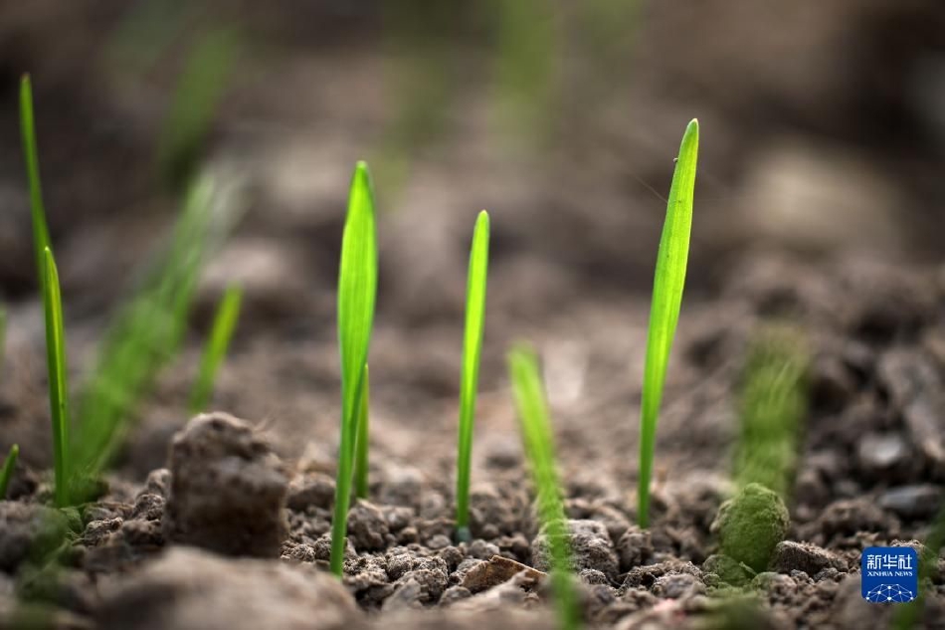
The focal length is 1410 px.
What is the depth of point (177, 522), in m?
0.166
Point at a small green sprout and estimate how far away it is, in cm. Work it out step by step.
Position in the image: (352, 338)
Edge pixels: (337, 574), (364, 165)
Span in the image = √((364 − 337)² + (574 − 165)²) = 410 px
True span ≈ 5.1 cm
Distance = focal length × true span / span in the image = 1410 × 5.1 / 410 = 17.5 cm
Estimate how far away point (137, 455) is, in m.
0.233
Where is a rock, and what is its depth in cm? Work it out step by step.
Position in the image: (225, 489)
Edge pixels: (197, 416), (251, 555)
Span in the image = √((251 − 197)² + (555 − 416)²) = 149 px
True span ≈ 1.8 cm
Distance = focal length × true span / span in the image = 1410 × 1.8 / 149 = 17.0 cm
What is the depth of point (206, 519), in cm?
16.4
